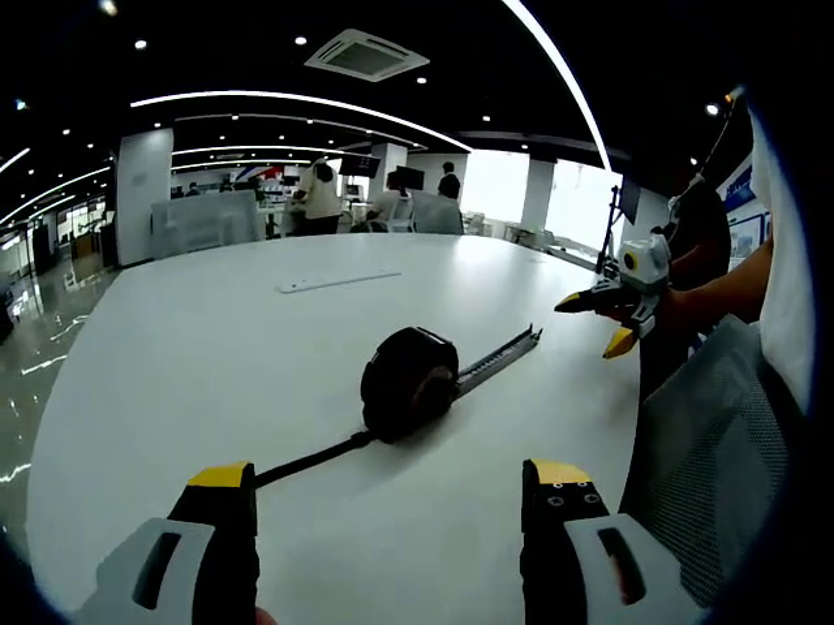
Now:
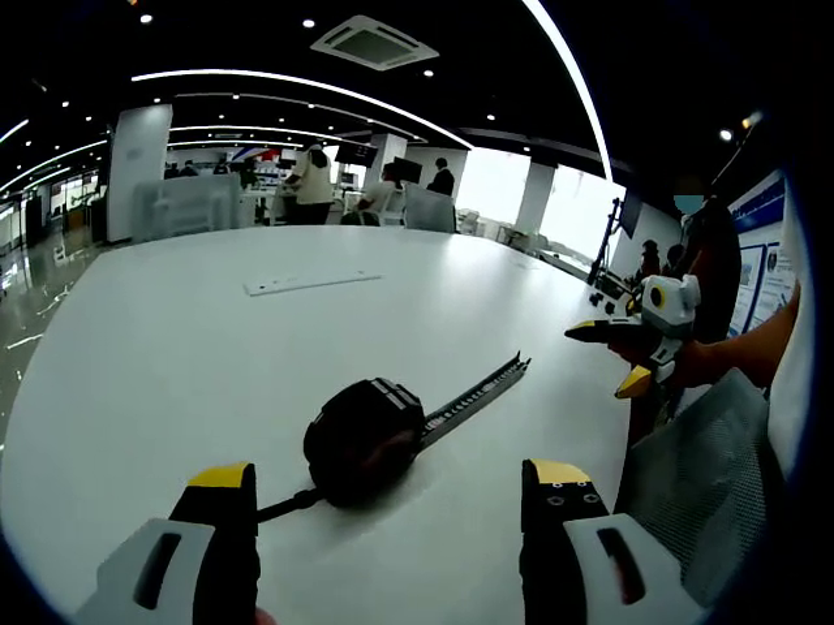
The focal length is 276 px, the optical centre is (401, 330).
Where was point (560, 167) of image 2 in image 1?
[560, 161]
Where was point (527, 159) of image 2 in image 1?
[526, 157]
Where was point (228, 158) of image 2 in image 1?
[232, 178]
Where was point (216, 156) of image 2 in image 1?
[220, 178]
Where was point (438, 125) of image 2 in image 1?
[436, 131]
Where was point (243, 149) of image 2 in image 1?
[245, 168]
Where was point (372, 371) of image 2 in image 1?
hidden
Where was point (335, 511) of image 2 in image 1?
[382, 451]
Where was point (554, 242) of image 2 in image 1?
[560, 237]
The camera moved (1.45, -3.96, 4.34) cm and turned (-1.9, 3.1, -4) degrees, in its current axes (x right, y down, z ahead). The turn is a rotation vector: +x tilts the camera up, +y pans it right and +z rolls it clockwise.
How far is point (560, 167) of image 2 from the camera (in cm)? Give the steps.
Same point in image 1: (560, 161)
Lens distortion: too large to triangulate
Estimated depth ≈ 422.8 cm
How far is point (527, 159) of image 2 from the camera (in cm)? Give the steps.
Same point in image 1: (526, 157)
Lens distortion: too large to triangulate
Estimated depth ≈ 465.4 cm
